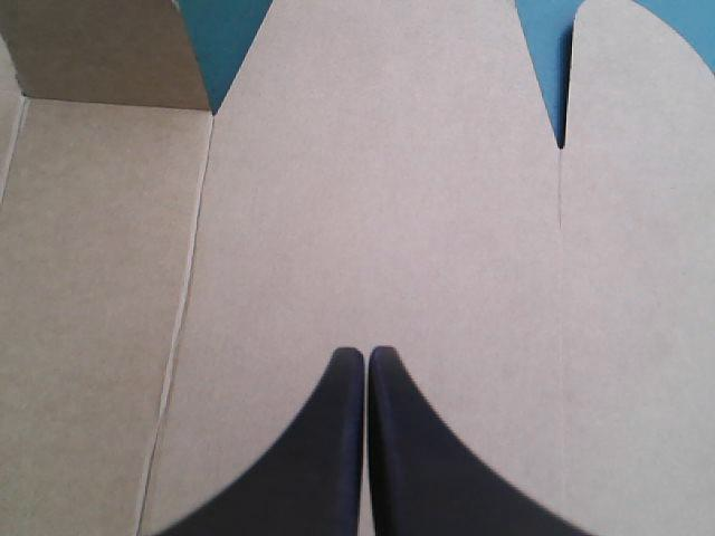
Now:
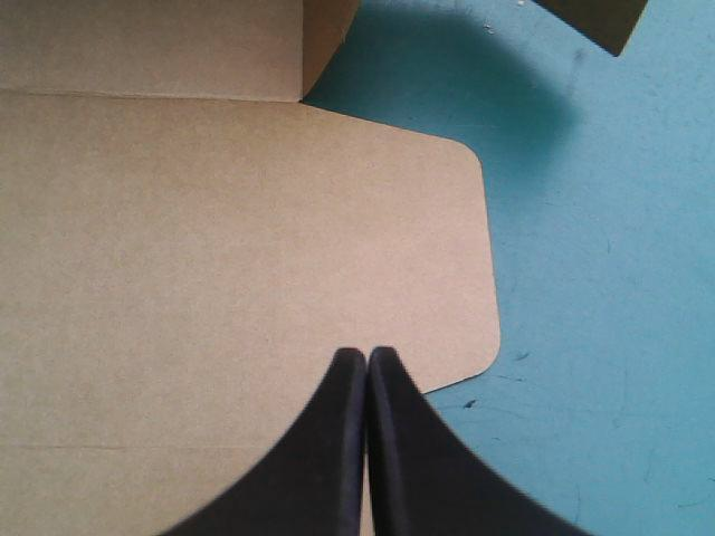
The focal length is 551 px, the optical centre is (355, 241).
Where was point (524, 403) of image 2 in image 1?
out of view
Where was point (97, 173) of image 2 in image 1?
[65, 427]
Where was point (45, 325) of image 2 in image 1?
out of view
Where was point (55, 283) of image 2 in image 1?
out of view
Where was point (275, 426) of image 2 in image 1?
out of view
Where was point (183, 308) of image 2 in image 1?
out of view
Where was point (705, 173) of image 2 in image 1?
out of view
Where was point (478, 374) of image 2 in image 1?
out of view
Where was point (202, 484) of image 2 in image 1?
out of view
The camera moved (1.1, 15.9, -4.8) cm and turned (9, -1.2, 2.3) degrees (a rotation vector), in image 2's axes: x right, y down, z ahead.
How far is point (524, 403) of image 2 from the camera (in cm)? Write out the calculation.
Same point in image 1: out of view, so can't triangulate
Depth ≈ 24.0 cm
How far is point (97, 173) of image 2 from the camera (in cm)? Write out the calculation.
Same point in image 1: (65, 427)
Lens distortion: small
Without the rotation = (65, 427) rotated by (-9, 1.2, -2.3) degrees = (70, 539)
Shift in y = 539 - 173 = 366 px
Pixels from centre = 539 - 241 = 298 px
Depth = (focal length · move down - pixels from centre · move ahead) / shift = (551 · 15.9 - 298 · (-4.8)) / 366 = (8760.9 - (-1430.4)) / 366 = 10191.3 / 366 = 27.8 cm
